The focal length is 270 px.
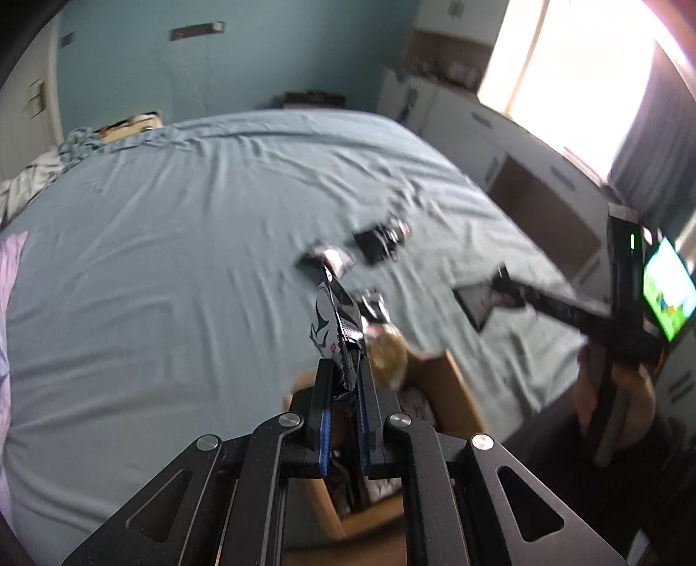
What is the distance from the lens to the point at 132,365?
0.24 m

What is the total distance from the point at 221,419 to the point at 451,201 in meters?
0.64

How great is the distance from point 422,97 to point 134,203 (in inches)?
64.44

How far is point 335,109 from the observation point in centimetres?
143.0

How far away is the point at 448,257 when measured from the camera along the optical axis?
0.47m

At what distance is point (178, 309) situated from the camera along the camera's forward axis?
0.975ft

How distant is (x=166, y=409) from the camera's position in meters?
0.22

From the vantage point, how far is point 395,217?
50.3cm

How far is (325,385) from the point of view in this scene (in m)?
0.10

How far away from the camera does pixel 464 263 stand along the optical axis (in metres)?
0.47

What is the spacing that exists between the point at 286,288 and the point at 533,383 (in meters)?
0.41

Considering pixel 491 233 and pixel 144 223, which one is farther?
pixel 491 233

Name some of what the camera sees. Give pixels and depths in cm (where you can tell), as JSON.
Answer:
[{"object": "open cardboard box", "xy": [457, 392], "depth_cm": 25.1}, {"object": "black snack packet", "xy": [335, 322]}]

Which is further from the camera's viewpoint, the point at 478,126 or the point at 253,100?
the point at 253,100

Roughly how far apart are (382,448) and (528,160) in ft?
4.42

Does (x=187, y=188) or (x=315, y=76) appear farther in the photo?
(x=315, y=76)

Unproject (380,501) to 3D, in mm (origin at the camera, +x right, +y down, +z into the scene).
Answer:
(35, 199, 206)

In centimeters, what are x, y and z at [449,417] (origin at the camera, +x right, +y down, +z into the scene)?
(11.4, 13.1, 25.8)
